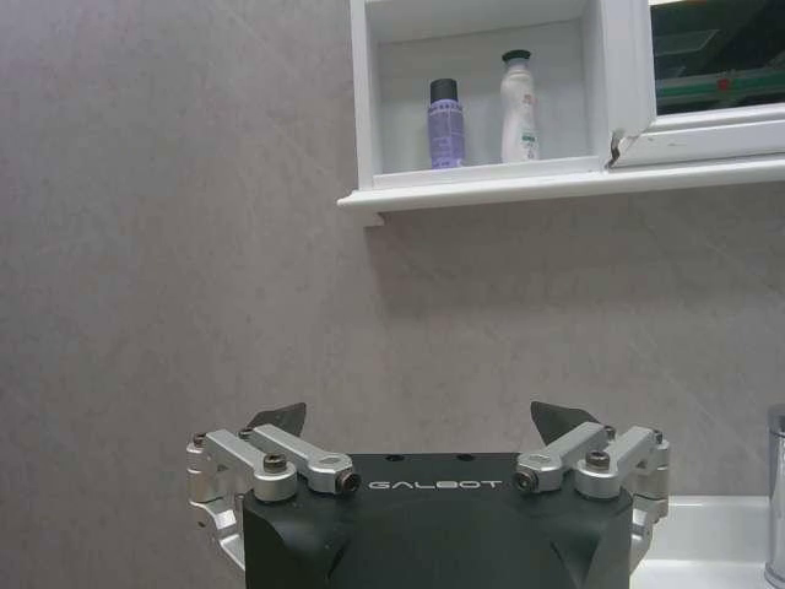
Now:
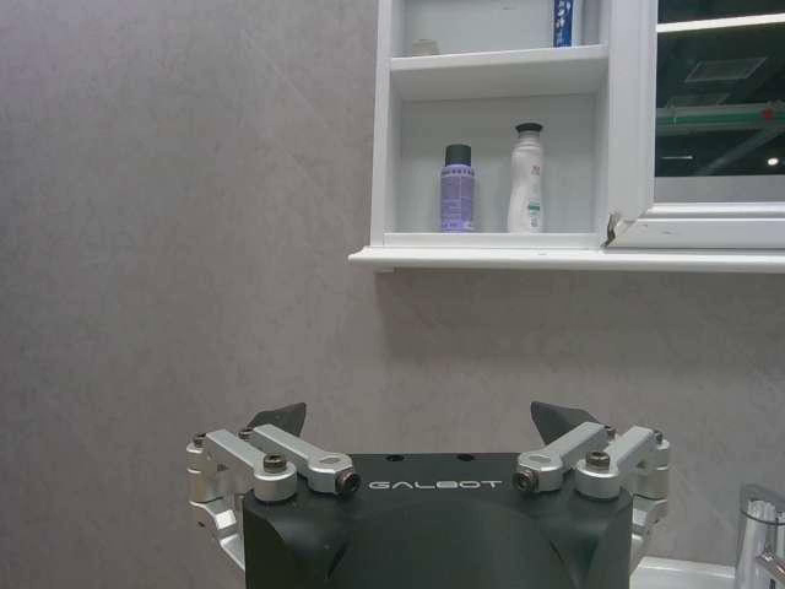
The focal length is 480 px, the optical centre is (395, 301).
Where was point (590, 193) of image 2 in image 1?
[584, 123]
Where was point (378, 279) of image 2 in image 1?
[368, 233]
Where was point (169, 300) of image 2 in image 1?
[144, 278]
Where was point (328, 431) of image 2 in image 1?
[327, 401]
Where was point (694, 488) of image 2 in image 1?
[717, 420]
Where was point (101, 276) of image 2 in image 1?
[66, 261]
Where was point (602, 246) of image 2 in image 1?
[606, 166]
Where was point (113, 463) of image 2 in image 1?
[96, 461]
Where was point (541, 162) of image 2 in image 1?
[532, 91]
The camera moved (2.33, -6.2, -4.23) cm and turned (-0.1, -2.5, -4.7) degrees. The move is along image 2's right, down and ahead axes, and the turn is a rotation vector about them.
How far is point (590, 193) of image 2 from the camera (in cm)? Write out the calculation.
Match in image 1: (584, 123)
Lens distortion: small
With the camera's turn undone = (584, 123) rotated by (0.1, 2.5, 4.7) degrees = (623, 136)
Shift in y = 136 - 193 = -57 px
Pixels from centre = 136 - 301 = -165 px
Depth = (focal length * move down - pixels from centre * move ahead) / shift = (480 * (-6.2) - (-165) * (-4.23)) / (-57) = (-2976 - 697.95) / (-57) = -3673.95 / (-57) = 64.5 cm
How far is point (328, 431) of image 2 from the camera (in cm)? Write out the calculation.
Match in image 1: (327, 401)
Lens distortion: small
With the camera's turn undone = (327, 401) rotated by (0.1, 2.5, 4.7) degrees = (340, 395)
Shift in y = 395 - 431 = -36 px
Pixels from centre = 395 - 301 = 94 px
Depth = (focal length * move down - pixels from centre * move ahead) / shift = (480 * (-6.2) - 94 * (-4.23)) / (-36) = (-2976 - (-397.62)) / (-36) = -2578.38 / (-36) = 71.6 cm
